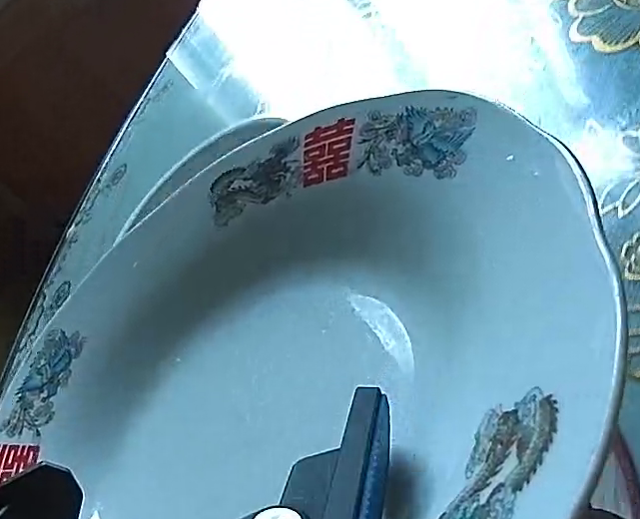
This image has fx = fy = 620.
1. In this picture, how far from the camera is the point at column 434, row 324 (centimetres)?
13.9 centimetres
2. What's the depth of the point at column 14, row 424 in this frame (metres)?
0.197 metres
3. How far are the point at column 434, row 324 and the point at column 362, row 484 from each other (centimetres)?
5.2 centimetres
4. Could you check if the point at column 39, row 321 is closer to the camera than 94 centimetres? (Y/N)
Y
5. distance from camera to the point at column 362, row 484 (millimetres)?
97 millimetres
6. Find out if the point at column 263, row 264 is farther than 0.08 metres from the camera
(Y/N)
Y
